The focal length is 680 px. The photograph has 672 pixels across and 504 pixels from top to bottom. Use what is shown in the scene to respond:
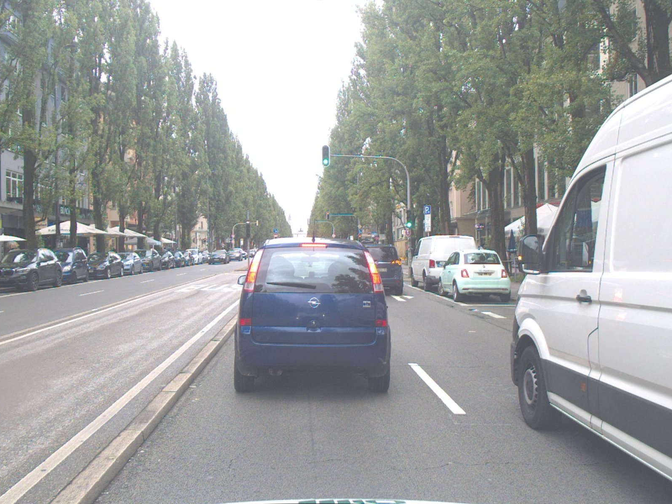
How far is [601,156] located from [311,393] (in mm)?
3442

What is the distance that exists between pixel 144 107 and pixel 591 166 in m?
68.9

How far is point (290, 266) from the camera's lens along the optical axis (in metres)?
7.46

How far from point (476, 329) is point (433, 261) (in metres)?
10.9

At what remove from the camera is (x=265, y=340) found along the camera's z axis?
6.81 m

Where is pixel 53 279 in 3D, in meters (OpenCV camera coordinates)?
(-12.26, 1.15, 29.15)

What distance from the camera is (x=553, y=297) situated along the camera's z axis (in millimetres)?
5567

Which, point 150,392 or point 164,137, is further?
point 164,137

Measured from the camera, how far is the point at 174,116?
79019 mm

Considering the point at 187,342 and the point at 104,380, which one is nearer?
the point at 104,380

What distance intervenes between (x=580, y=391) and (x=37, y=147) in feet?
115

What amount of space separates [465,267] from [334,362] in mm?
13779

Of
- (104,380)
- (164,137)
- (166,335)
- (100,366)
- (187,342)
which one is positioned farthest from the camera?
(164,137)

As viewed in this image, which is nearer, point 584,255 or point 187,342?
point 584,255

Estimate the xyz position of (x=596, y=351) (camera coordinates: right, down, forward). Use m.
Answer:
(1.80, 0.66, 4.75)

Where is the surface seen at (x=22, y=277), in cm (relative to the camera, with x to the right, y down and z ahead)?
(-1226, 96, 2621)

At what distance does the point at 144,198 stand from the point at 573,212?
198 feet

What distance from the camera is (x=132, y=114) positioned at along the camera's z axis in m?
68.9

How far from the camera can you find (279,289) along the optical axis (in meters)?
6.96

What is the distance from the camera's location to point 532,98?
18787 mm

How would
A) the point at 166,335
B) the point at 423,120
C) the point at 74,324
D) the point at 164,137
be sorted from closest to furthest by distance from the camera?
the point at 166,335, the point at 74,324, the point at 423,120, the point at 164,137

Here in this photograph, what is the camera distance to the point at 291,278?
7378 mm

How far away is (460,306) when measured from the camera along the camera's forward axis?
1812 cm
